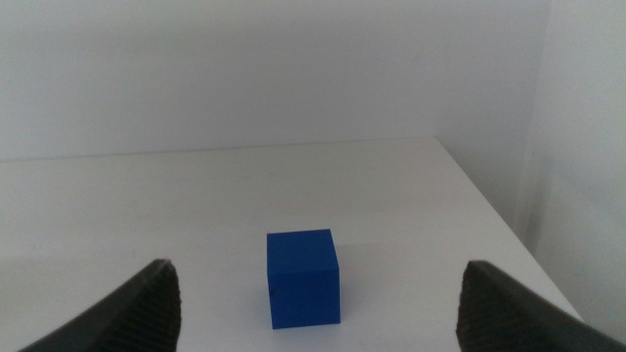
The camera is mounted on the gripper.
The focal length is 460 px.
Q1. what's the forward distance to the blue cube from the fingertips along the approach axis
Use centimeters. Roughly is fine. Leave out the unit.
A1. 18

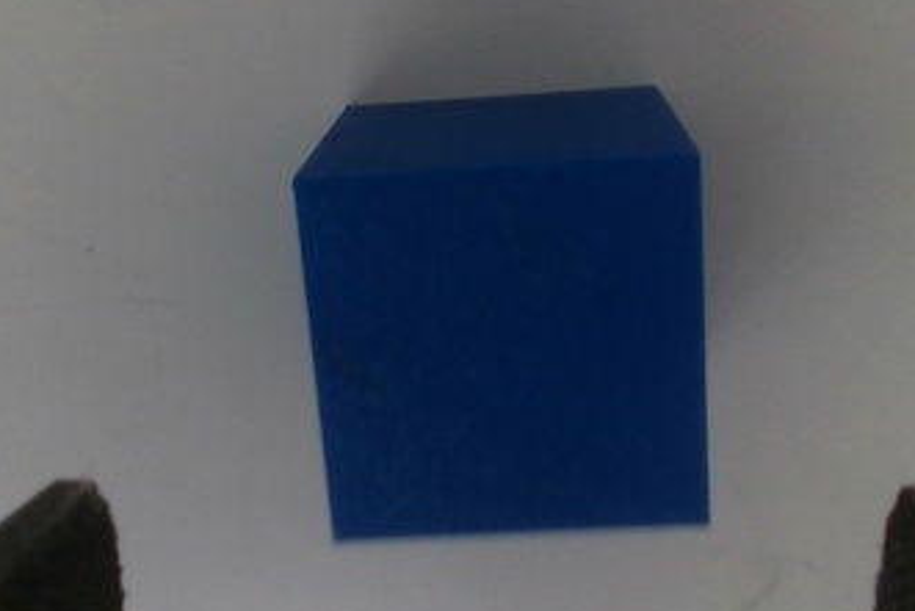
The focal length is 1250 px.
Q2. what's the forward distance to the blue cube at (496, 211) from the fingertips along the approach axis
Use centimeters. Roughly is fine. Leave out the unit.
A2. 4

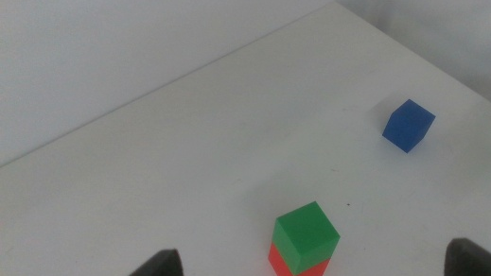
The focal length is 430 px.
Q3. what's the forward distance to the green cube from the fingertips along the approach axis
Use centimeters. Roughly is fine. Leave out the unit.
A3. 26

